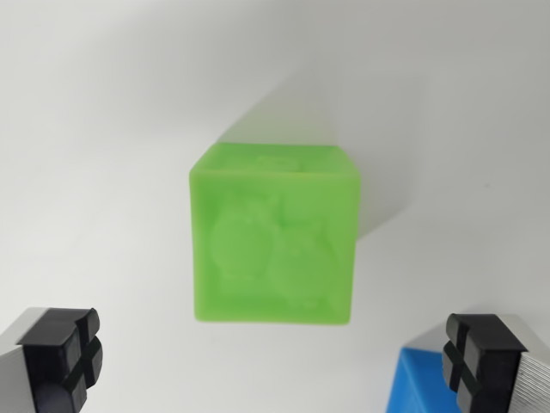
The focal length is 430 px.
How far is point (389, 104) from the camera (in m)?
0.183
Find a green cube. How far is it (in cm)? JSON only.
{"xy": [276, 206], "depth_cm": 14.0}
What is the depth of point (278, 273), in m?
0.146
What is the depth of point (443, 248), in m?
0.201
